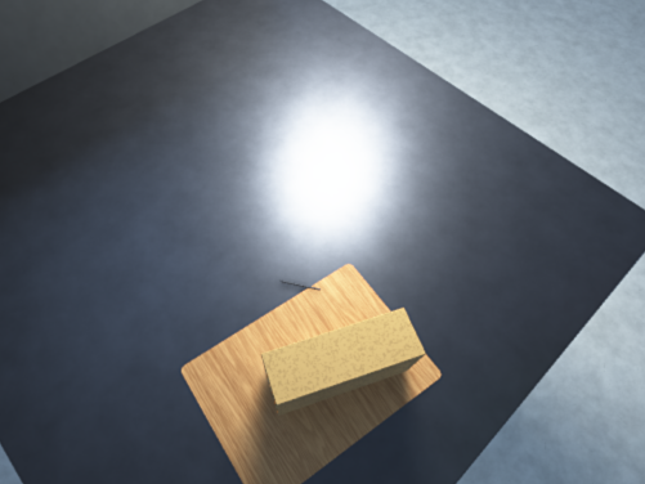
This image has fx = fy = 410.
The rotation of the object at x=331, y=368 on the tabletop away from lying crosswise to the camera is 20 deg.
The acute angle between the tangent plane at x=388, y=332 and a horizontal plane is 0 deg.
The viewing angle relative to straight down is 31 deg.
